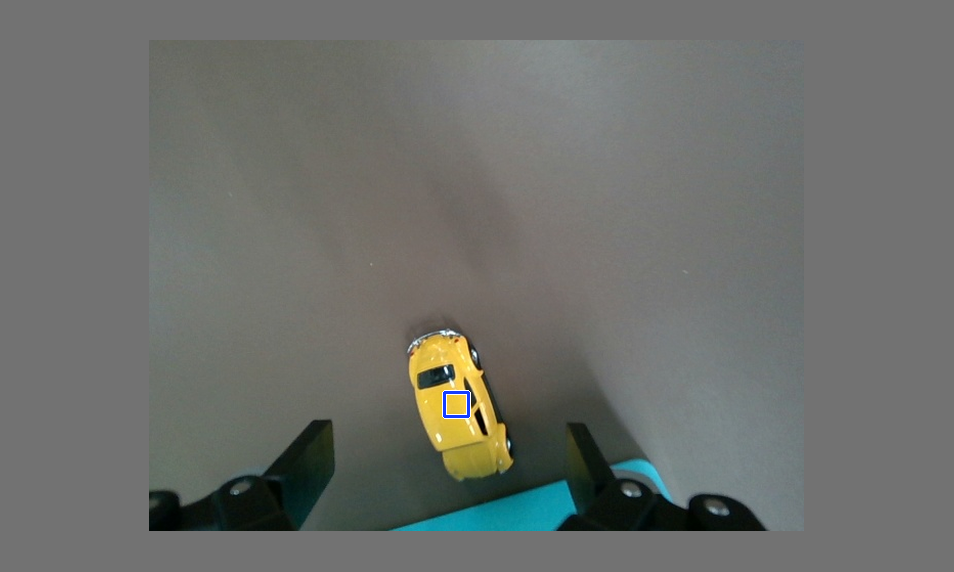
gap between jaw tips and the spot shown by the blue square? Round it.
9 cm
